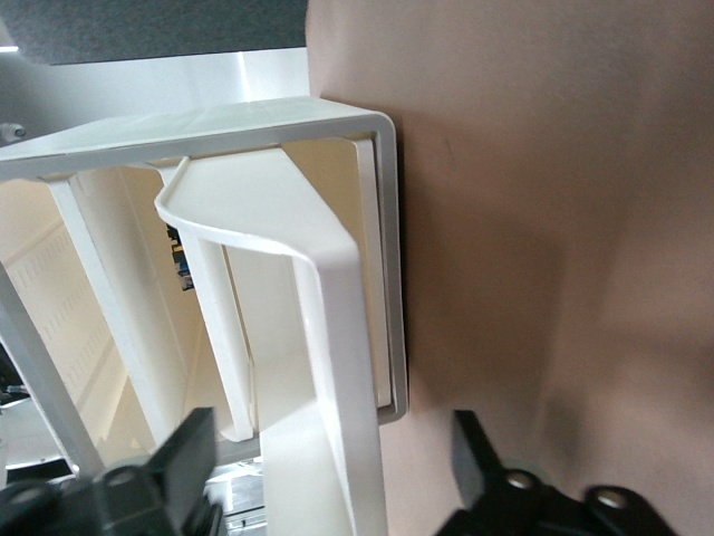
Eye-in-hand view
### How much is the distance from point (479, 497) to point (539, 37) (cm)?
14.5 cm

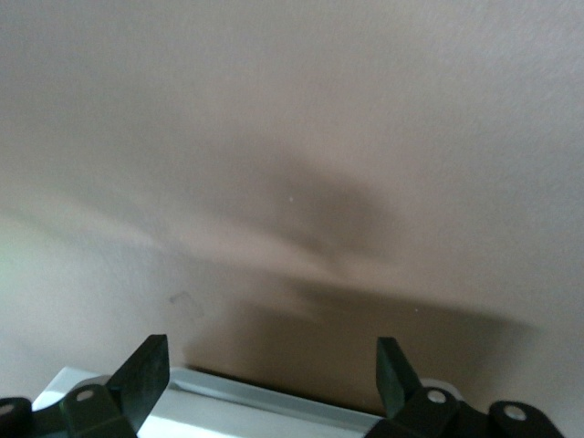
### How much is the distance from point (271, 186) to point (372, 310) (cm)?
9.6 cm

